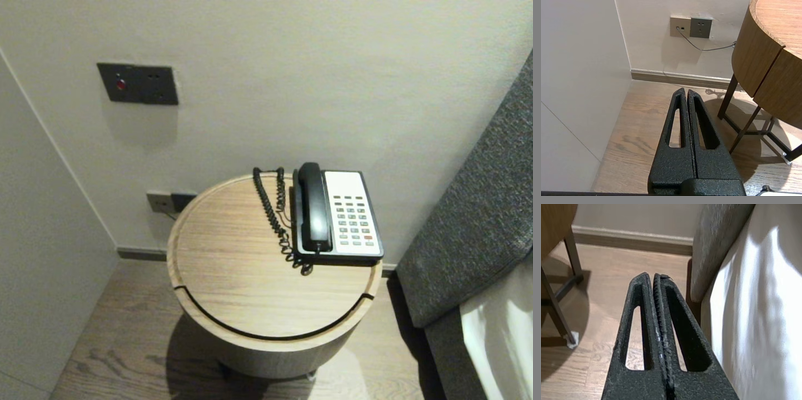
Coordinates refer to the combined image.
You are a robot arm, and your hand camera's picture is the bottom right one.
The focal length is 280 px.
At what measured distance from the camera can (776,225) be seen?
15.73 inches

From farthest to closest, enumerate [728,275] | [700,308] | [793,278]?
[700,308] > [728,275] > [793,278]

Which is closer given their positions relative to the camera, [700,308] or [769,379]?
[769,379]

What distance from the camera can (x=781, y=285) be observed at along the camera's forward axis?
37.7cm

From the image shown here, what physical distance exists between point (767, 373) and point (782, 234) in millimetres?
177

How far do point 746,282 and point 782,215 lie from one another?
0.11m

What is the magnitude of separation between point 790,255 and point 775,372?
143 millimetres

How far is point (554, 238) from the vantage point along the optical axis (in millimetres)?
444

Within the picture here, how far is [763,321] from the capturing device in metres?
0.40

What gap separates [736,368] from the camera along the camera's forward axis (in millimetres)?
452

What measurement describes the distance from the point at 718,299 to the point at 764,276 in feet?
0.60

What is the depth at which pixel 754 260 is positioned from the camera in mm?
437

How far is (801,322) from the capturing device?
33.9cm

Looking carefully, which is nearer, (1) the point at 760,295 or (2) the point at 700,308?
(1) the point at 760,295

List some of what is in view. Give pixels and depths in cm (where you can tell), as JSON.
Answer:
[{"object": "floor", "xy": [603, 263]}, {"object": "bed", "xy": [758, 328], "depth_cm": 41.2}]

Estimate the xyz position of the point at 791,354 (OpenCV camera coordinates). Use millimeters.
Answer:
(129, 57, 337)

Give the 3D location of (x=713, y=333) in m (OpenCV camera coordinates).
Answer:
(0.080, 0.063, 0.580)

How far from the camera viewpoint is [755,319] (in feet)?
1.38
